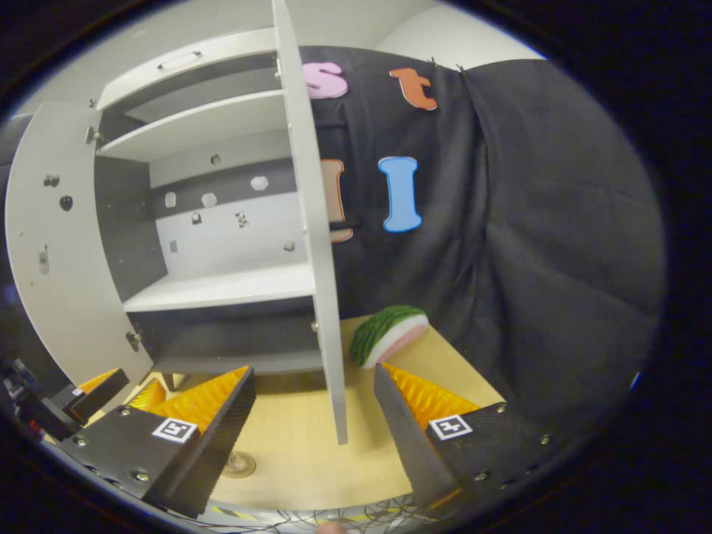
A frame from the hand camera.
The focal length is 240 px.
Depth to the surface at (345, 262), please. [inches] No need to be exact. 33
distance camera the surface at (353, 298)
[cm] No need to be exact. 89
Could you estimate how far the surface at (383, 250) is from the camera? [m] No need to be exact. 0.85
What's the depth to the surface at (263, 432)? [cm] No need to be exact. 38
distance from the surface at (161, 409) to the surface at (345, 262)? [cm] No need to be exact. 77
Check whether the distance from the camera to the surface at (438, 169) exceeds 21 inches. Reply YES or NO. YES
